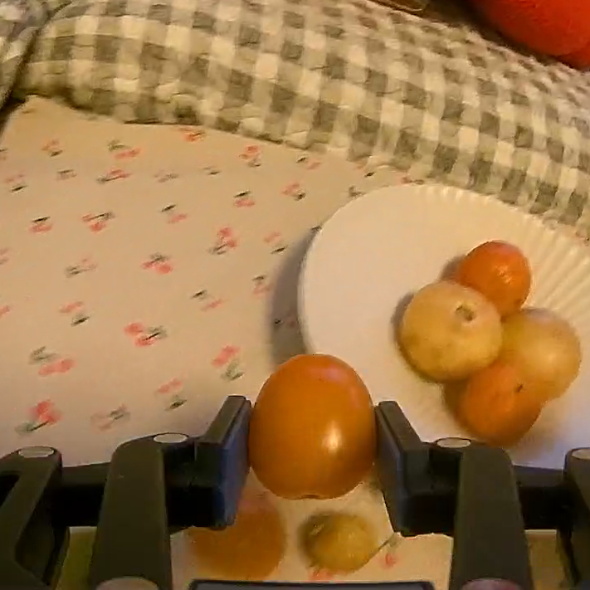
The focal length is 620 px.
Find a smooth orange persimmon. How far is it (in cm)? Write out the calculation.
Location: (311, 424)
Endpoints: (312, 353), (312, 498)
Size in pixels = 498 - 353 = 145 px
Physical size: about 3.4 cm
Distance = focal length * physical size / size in pixels = 620 * 3.4 / 145 = 14.5 cm
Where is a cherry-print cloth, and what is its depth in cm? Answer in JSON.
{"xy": [80, 269], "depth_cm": 29.6}
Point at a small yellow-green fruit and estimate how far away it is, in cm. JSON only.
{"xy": [340, 540], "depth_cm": 22.1}
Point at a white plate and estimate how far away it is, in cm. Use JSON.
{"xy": [353, 251], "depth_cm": 31.1}
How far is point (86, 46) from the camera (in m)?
0.352
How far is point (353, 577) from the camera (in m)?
0.231
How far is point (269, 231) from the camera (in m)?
0.352
